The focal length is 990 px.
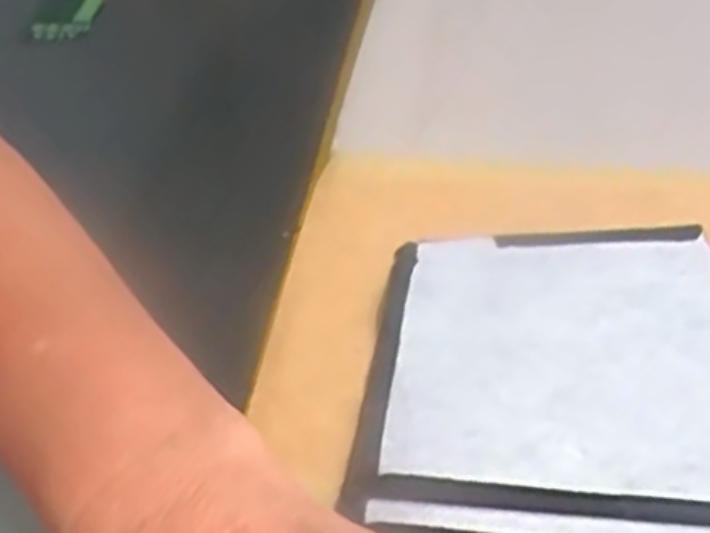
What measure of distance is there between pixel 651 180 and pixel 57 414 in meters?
0.28

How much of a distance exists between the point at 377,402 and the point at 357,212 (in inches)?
4.25

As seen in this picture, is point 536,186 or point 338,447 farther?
point 536,186

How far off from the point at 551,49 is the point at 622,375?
58.3 centimetres

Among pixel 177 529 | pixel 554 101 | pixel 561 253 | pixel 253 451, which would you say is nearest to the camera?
pixel 177 529

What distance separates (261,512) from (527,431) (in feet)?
0.40

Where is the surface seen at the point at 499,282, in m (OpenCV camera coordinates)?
(0.055, 0.006, 0.374)

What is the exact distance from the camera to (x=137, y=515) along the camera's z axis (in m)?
0.22

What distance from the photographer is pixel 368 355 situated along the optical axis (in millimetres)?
350

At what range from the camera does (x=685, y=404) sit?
1.055 feet

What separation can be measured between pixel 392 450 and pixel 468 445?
0.080 ft

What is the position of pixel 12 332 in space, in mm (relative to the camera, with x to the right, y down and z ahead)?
(-88, 17, 259)

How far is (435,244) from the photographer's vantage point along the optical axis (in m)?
0.39

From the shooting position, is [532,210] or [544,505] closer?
[544,505]

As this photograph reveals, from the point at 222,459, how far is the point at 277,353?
0.375 feet

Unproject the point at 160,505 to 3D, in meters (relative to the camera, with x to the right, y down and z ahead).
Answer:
(-0.044, 0.054, 0.221)

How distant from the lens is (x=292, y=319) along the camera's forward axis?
0.36 m

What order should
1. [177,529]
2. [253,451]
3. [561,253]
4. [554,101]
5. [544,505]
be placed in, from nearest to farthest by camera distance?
1. [177,529]
2. [253,451]
3. [544,505]
4. [561,253]
5. [554,101]

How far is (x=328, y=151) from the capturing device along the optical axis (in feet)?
1.51

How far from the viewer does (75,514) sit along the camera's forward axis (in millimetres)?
224

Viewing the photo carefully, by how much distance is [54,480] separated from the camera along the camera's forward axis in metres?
0.23

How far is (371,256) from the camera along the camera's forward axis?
395mm

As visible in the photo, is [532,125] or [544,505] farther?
[532,125]
